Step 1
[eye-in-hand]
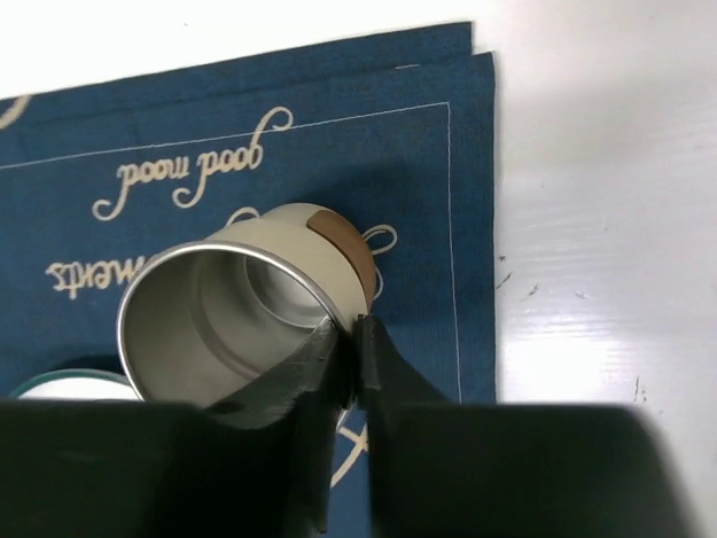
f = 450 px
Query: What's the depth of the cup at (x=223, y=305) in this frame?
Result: Around 7.4in.
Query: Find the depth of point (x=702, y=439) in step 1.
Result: Looks like 8.6in.
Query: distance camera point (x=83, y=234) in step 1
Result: 9.6in from the camera.
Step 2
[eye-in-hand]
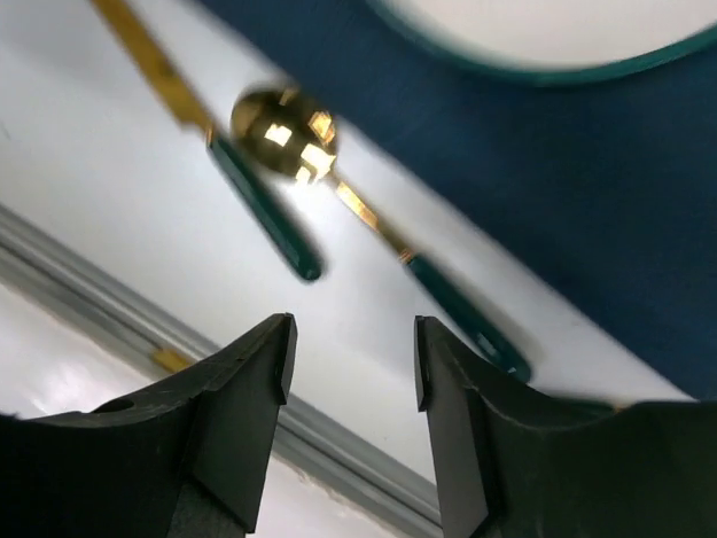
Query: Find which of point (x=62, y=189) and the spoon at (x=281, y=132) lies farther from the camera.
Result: Point (x=62, y=189), it's more distant.
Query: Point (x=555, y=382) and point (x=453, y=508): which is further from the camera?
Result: Point (x=555, y=382) is deeper.
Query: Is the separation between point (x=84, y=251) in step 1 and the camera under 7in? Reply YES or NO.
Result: NO.
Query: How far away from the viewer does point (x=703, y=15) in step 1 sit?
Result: Roughly 6.5in.
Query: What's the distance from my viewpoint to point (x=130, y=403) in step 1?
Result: It's about 1.4in away.
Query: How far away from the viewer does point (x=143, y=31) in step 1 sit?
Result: Roughly 8.0in.
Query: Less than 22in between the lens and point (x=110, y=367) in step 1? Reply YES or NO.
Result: YES.
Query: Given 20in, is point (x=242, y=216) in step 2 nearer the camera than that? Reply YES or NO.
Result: YES.
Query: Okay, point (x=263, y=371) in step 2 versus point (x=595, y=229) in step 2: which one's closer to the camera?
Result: The nearer one is point (x=263, y=371) in step 2.
